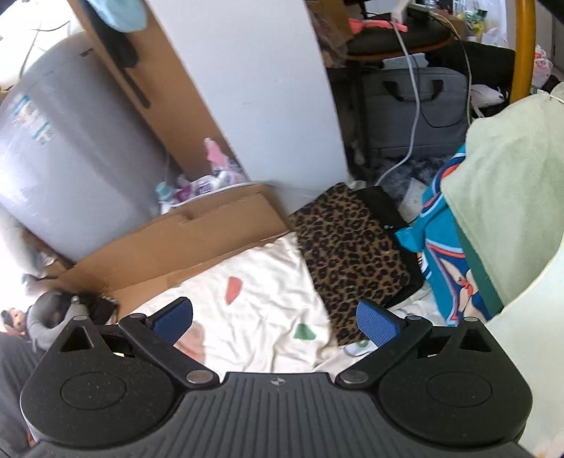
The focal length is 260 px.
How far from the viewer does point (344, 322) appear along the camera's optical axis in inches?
21.56

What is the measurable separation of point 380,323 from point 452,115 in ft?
2.726

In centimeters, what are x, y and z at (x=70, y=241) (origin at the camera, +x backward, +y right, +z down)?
(-68.4, -71.3, 1.7)

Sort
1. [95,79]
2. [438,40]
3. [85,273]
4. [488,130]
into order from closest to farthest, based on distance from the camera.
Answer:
1. [488,130]
2. [438,40]
3. [95,79]
4. [85,273]

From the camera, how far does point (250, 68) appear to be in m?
0.403

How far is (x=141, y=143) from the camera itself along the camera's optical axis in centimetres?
74.3

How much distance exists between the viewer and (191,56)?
357 mm

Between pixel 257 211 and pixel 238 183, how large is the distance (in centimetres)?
9.6

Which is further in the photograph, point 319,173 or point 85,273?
point 85,273

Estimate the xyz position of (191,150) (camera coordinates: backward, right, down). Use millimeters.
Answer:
(-853, -306, -304)

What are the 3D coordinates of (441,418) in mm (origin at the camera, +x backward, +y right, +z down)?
(-37, 35, 39)

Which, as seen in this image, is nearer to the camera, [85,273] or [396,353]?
[396,353]

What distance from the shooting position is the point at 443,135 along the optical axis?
26.35 inches

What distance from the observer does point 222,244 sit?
29.76 inches

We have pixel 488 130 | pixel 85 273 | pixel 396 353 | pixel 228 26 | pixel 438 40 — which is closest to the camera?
pixel 396 353

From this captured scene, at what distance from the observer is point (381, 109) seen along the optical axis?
2.174ft

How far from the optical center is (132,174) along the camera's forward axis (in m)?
0.663

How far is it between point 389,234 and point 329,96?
1.135 feet

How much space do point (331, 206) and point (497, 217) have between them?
1.490 ft

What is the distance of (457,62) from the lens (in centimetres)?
55.5

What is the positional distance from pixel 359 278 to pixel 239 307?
325mm

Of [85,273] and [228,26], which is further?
[85,273]

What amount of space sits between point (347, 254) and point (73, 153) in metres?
0.728
